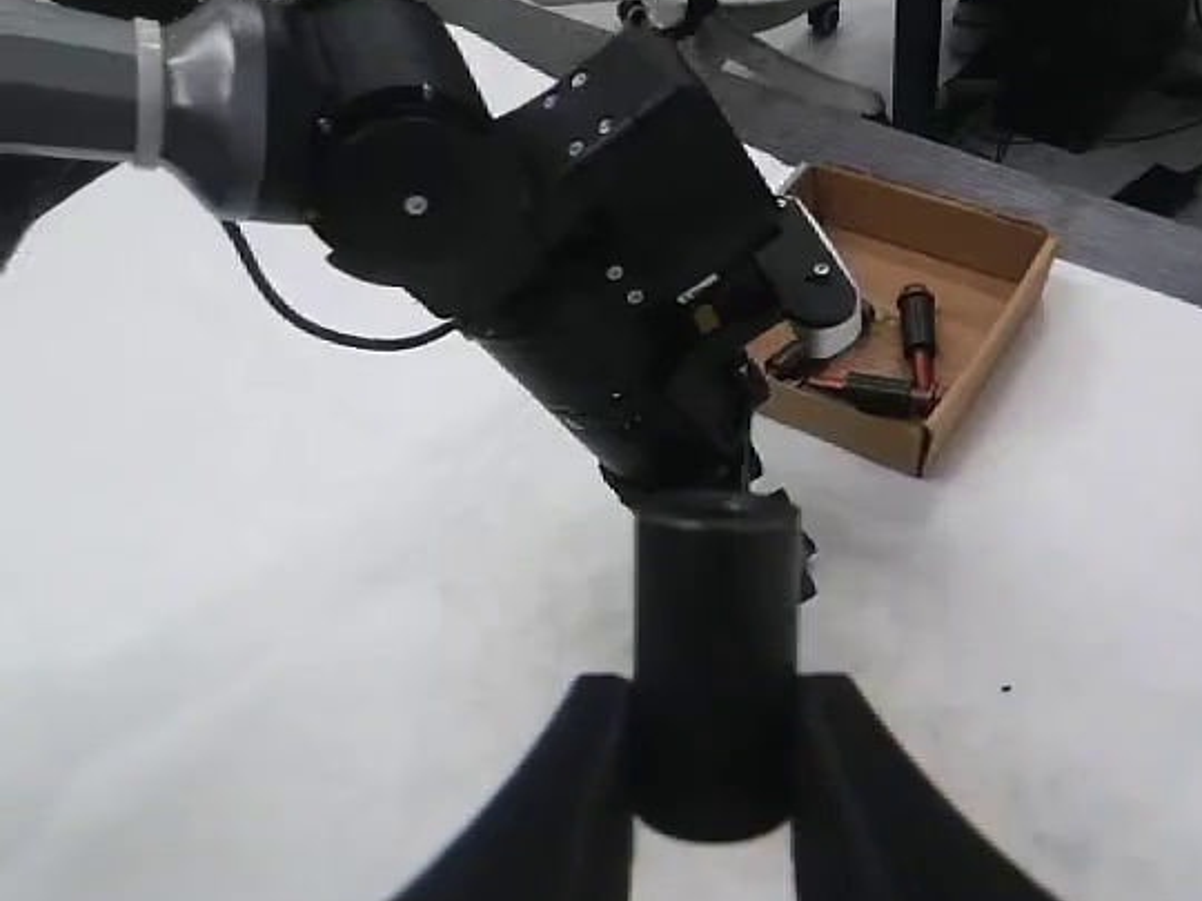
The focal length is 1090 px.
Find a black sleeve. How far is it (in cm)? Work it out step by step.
Position in the image: (713, 655)
Edges: (706, 842), (721, 493)
Size in the image = √((721 - 706)² + (842 - 493)²) = 349 px
Real size ≈ 3.6 cm
Distance from the camera = focal length × real size / size in the image = 1090 × 3.6 / 349 = 11.2 cm
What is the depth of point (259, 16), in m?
0.296
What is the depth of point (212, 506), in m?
0.580
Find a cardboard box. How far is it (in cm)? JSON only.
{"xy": [991, 345], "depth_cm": 54.0}
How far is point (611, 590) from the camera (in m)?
0.523
